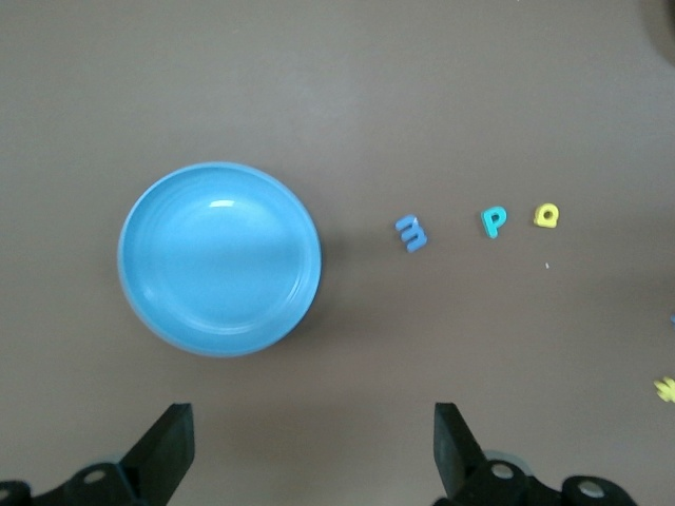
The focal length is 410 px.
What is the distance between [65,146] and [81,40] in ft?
0.322

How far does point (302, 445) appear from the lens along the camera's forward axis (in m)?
0.487

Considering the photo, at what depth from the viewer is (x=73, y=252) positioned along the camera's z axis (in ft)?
1.353

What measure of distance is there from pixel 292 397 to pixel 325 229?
20.0 centimetres

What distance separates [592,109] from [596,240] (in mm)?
150

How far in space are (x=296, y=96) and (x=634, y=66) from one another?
1.209ft

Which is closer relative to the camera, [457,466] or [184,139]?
[457,466]

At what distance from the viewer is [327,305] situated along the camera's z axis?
0.456 m

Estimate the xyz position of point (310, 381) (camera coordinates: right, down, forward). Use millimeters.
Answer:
(-35, 143, 472)

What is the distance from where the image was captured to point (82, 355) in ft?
1.427

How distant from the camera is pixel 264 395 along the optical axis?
0.469m

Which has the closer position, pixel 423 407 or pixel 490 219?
pixel 490 219

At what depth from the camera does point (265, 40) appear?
0.394 meters

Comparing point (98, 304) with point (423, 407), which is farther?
point (423, 407)

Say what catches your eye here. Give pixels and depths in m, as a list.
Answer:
- blue plate (220, 258): 0.426 m

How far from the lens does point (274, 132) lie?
16.24 inches

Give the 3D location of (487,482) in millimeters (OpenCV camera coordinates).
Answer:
(36, 55, 100)

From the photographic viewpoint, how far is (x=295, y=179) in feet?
1.393
